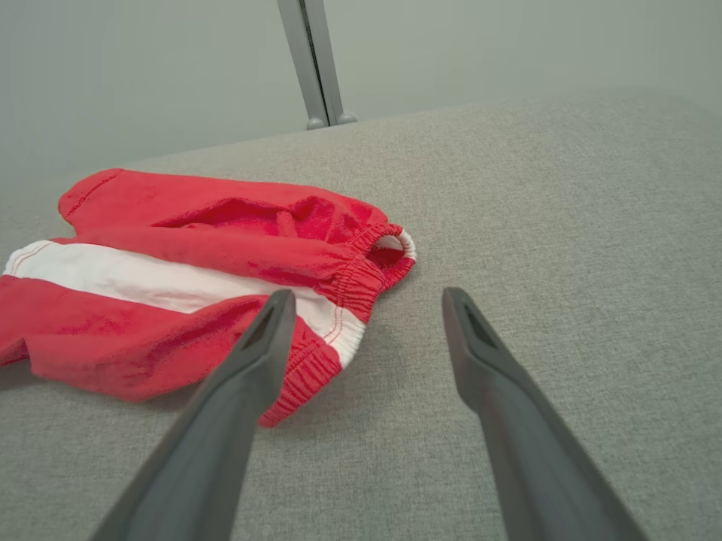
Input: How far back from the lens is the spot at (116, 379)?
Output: Around 18.3 cm.
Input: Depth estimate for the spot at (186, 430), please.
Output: Looks like 6.3 cm.
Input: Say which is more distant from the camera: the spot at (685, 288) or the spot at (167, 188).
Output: The farther one is the spot at (167, 188).
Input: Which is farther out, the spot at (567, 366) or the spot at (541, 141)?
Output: The farther one is the spot at (541, 141).
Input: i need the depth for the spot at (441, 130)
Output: The depth is 37.6 cm.
